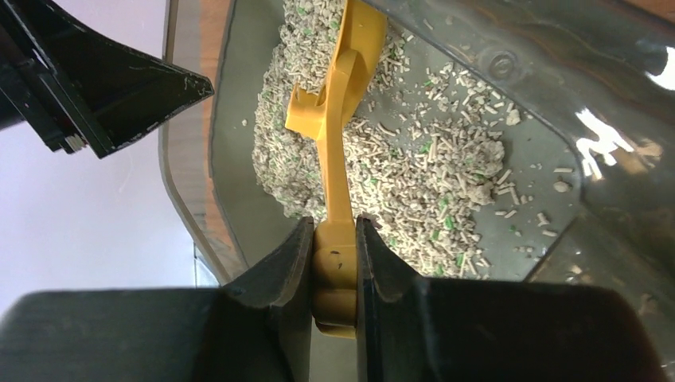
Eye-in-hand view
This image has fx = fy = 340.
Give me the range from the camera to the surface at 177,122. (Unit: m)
0.286 m
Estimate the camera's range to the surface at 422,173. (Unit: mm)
203 mm
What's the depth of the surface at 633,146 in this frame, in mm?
72 mm
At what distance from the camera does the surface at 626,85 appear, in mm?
74 mm
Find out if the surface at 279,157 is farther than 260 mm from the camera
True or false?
True
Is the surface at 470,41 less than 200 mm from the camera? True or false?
True
